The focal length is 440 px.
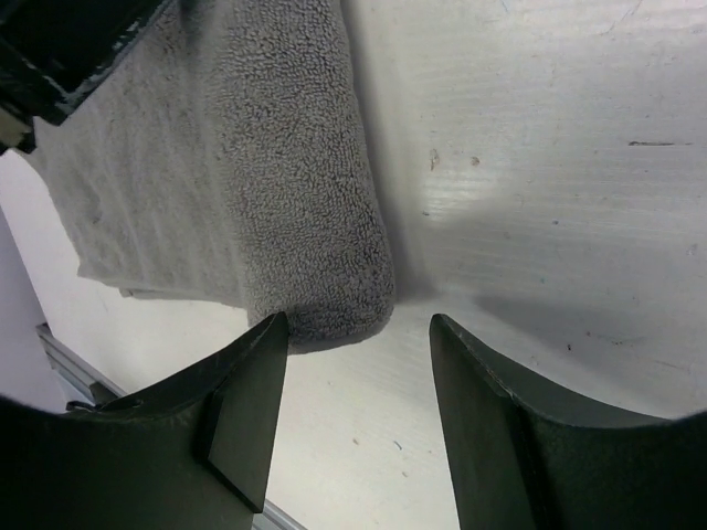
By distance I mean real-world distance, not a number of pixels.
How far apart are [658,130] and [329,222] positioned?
0.098m

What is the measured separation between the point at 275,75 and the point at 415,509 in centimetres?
21.5

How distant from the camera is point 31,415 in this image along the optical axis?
39 mm

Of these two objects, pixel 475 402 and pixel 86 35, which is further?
pixel 86 35

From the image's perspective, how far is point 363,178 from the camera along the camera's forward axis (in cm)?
14.9

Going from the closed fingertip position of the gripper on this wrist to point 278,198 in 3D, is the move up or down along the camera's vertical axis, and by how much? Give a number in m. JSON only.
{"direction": "up", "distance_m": 0.043}

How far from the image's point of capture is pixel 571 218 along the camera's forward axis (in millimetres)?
130

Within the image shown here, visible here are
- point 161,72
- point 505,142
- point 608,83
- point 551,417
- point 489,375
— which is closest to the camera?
point 551,417

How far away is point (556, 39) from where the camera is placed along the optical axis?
0.382ft

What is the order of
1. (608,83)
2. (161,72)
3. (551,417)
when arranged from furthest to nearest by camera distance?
(161,72)
(608,83)
(551,417)

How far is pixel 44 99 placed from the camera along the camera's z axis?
116 mm

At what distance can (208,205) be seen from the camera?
0.692 ft

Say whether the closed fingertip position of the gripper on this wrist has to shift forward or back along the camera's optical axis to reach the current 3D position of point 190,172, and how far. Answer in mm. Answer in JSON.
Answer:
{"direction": "forward", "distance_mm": 59}

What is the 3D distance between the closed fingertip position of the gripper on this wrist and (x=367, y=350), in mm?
62

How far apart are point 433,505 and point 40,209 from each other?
0.485 m

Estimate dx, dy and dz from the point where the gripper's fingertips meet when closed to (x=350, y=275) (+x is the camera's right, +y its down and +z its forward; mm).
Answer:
(-3, -17, 6)

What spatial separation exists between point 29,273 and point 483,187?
67.7 centimetres

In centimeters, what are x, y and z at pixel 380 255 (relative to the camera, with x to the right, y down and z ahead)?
(0.6, -0.6, 15.5)

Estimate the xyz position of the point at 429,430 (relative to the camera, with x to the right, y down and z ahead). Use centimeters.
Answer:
(3.1, 7.3, 20.0)

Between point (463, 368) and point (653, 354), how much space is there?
6.9 cm

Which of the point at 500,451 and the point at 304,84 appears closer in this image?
the point at 500,451

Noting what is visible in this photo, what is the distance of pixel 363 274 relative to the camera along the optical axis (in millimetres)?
156

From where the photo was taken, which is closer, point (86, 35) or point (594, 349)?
point (86, 35)

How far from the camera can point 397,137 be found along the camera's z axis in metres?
0.157

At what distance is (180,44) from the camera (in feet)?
0.565

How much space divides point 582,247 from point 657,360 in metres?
0.040

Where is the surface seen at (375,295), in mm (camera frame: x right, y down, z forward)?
(5, 8, 158)
